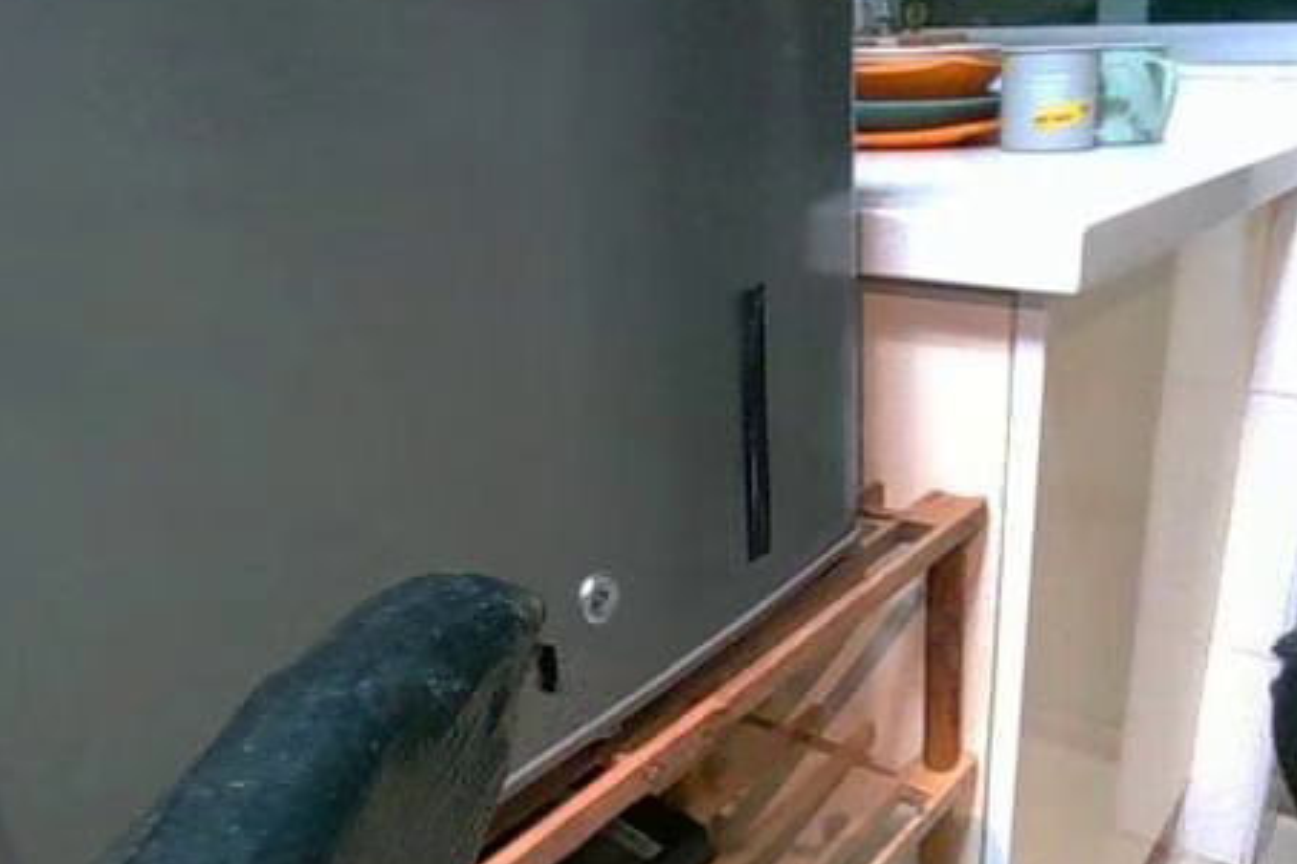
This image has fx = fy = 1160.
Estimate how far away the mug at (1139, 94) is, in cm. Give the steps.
Actual size ≈ 6.2 cm
Endpoints: (1100, 94), (1175, 94)
Size in the image = 1175 - 1100 = 75 px
Distance = focal length * actual size / size in the image = 1160 * 6.2 / 75 = 95.9 cm
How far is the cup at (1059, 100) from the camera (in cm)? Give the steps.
Actual size ≈ 7.5 cm
Endpoints: (1002, 100), (1097, 100)
Size in the image = 1097 - 1002 = 95 px
Distance = focal length * actual size / size in the image = 1160 * 7.5 / 95 = 91.6 cm
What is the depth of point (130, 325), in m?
0.285
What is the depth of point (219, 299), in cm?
30.2
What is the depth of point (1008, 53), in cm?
94.8
